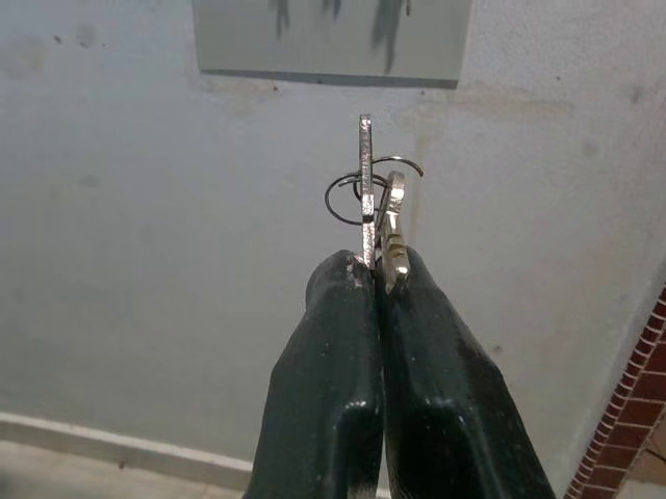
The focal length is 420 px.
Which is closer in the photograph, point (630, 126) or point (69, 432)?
point (630, 126)

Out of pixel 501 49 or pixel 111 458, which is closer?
pixel 501 49

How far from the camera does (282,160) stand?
530 mm

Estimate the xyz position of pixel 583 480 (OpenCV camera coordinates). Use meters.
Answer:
(0.403, 0.379, 0.670)

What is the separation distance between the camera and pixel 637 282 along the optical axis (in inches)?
20.36

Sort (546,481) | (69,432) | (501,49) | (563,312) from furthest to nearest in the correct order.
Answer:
(69,432), (563,312), (501,49), (546,481)

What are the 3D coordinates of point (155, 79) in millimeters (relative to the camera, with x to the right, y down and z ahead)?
(-217, -203, 512)

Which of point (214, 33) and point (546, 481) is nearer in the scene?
point (546, 481)

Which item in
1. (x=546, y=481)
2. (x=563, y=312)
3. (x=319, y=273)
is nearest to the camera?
(x=546, y=481)

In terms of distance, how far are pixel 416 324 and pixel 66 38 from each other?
0.618 meters

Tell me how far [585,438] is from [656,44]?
21.87 inches

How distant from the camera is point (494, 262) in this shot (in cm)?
53.7

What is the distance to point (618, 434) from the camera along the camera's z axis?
60.7 cm

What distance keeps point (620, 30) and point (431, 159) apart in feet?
0.701

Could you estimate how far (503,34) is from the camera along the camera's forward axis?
0.421 meters

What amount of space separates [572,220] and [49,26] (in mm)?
672

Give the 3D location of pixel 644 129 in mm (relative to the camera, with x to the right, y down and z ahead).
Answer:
(329, -122, 439)

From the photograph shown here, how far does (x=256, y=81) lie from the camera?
1.604 feet

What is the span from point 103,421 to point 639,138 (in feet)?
3.400

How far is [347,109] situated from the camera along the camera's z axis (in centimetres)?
48.3

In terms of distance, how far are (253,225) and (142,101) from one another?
0.210 metres

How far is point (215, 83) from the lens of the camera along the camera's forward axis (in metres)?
0.500

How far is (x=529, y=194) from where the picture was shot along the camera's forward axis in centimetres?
49.1
